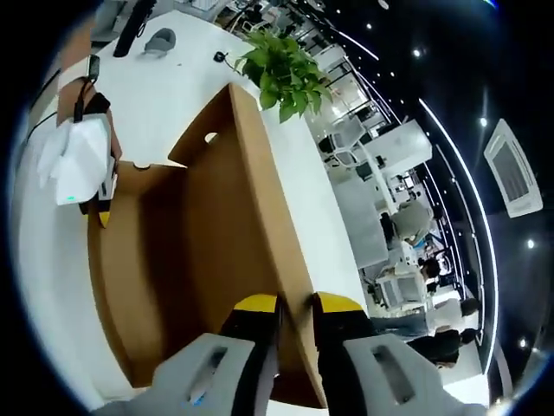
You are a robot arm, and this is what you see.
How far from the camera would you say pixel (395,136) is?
about 389.1 centimeters
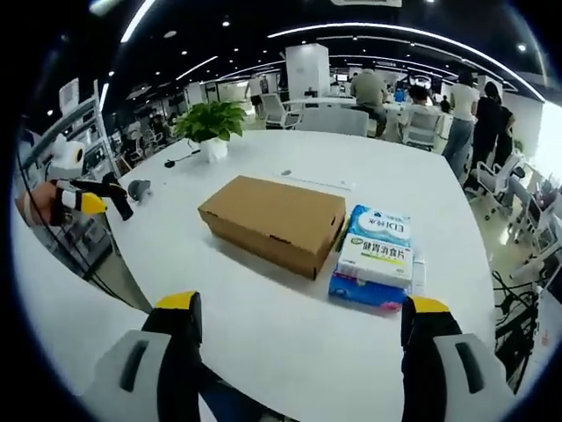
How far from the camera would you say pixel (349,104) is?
about 230.6 centimeters
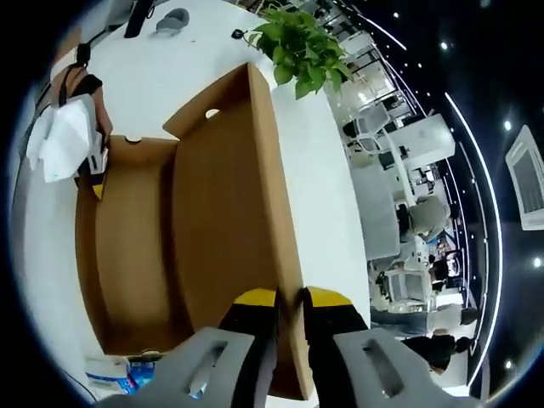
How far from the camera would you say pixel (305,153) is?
about 60.5 centimeters
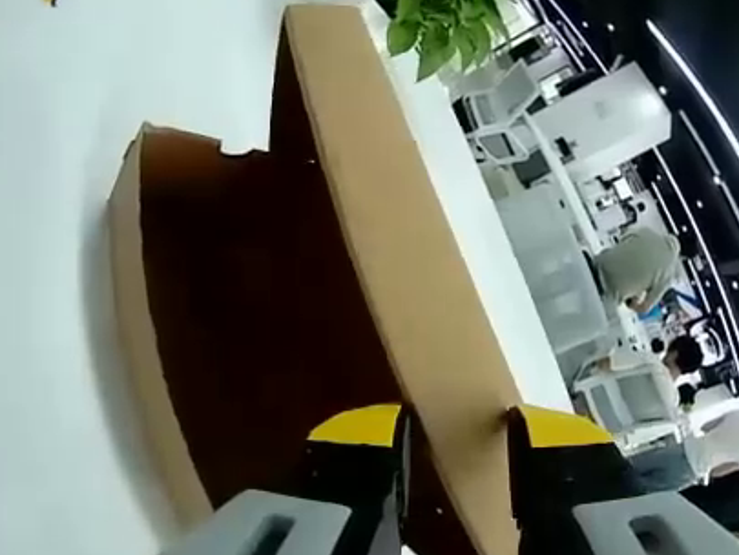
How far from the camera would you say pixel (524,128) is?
about 300.7 centimeters
